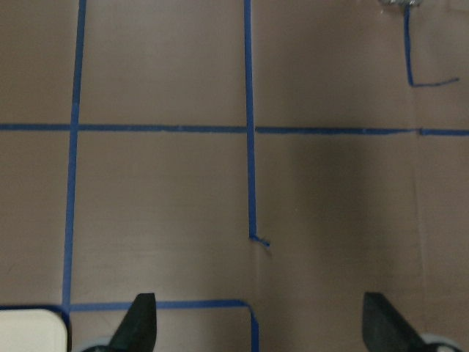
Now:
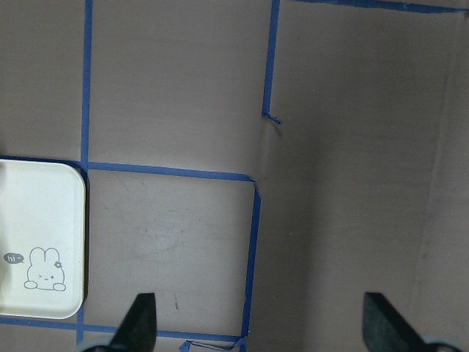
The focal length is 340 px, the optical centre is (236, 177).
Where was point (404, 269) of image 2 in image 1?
hidden
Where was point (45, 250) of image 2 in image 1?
out of view
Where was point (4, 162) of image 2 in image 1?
out of view
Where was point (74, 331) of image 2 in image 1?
out of view
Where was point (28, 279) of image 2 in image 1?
out of view
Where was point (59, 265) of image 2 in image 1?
out of view
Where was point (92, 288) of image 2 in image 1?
out of view
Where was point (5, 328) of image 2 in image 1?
out of view
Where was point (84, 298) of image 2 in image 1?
out of view
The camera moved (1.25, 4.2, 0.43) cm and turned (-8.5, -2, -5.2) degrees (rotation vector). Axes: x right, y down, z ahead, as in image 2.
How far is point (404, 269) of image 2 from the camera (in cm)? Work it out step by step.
Same point in image 1: hidden, so can't triangulate
Depth by eye ≈ 48.5 cm
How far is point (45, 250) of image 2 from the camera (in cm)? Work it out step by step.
Same point in image 1: out of view, so can't triangulate
Depth by eye ≈ 47.7 cm
